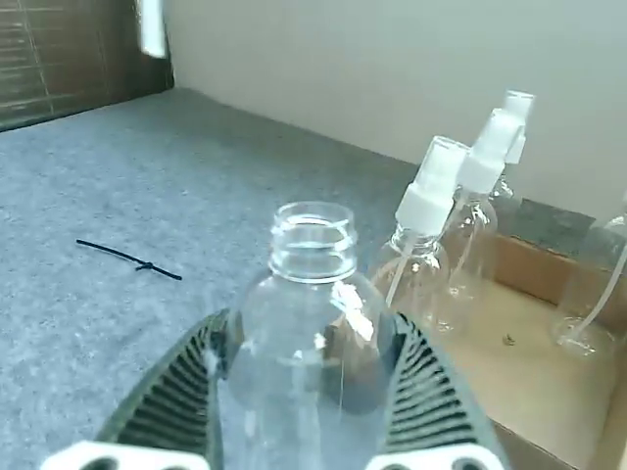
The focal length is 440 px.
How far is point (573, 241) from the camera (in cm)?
39.3
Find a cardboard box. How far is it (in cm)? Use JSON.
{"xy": [555, 403], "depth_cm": 25.2}
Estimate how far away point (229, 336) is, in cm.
11.2
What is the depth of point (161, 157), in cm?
51.3
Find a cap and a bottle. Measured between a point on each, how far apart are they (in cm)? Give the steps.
Cap: pixel (425, 206), depth: about 19.5 cm
Bottle: pixel (310, 332), depth: about 10.5 cm
Offset across the image: about 6.0 cm
Depth offset = 19.5 - 10.5 = 9.0 cm
Total distance = sqrt(offset across the image^2 + depth offset^2) = sqrt(6.0^2 + 9.0^2) = 10.8 cm
